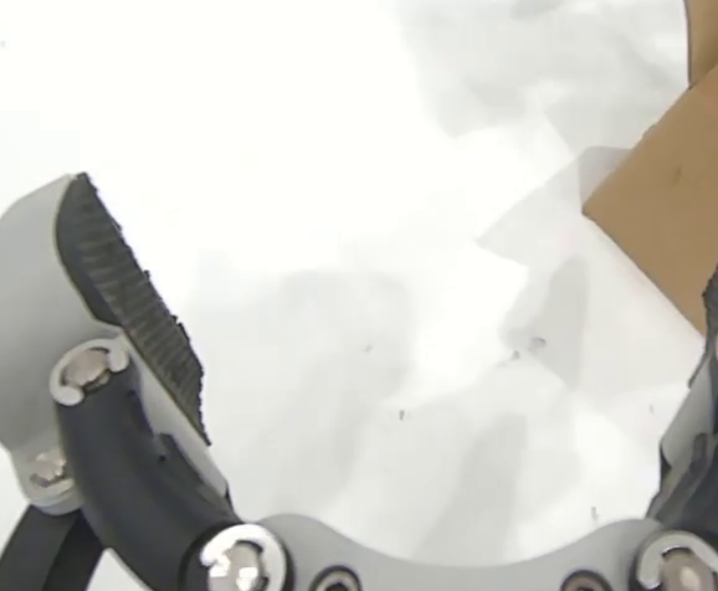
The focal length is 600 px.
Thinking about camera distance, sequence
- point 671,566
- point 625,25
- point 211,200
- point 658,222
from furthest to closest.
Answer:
1. point 625,25
2. point 211,200
3. point 658,222
4. point 671,566

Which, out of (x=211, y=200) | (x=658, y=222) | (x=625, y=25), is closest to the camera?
(x=658, y=222)

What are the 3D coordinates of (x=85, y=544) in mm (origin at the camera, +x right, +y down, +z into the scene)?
(-34, 31, 86)

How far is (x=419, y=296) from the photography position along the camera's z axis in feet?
0.67

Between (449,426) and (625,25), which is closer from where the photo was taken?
(449,426)

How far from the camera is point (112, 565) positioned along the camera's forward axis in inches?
7.33

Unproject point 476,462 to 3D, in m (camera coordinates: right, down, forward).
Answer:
(0.037, 0.052, 0.194)

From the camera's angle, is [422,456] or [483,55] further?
[483,55]

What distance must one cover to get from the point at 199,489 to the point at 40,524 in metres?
0.02

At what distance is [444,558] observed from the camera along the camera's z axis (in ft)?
0.61

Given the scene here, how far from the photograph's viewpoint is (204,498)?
78 mm

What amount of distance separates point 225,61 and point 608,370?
179 mm

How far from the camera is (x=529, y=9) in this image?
235 mm

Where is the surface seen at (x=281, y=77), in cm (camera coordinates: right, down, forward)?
(-3.0, -8.2, 22.2)

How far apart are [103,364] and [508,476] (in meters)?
0.14

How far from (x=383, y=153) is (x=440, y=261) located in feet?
0.15

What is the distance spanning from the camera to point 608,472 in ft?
0.63

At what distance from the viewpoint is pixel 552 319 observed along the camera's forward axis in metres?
0.20

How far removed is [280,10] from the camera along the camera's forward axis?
9.00 inches

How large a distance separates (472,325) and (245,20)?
0.15m

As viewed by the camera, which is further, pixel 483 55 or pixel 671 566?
pixel 483 55

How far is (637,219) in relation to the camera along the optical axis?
192 millimetres
